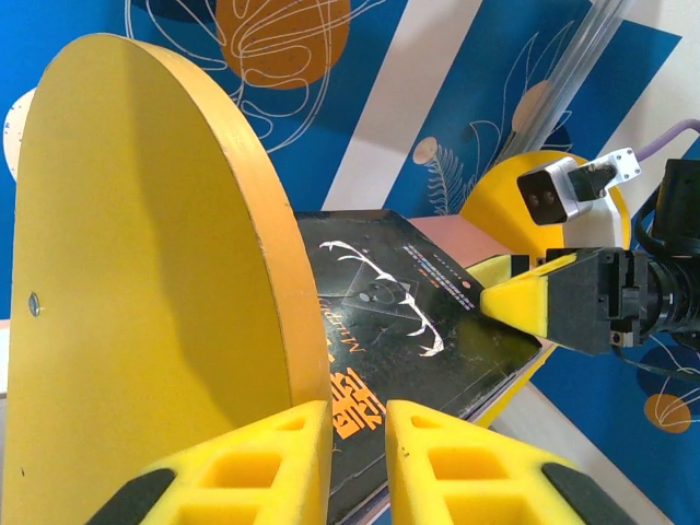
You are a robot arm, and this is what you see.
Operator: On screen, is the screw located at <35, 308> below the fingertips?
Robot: No
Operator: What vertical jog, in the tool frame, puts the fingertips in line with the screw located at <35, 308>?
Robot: Down: 3 centimetres
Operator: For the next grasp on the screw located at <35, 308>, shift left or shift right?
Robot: Left
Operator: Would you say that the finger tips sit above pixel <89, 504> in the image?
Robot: Yes
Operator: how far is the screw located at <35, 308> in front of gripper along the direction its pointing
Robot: Around 10 centimetres
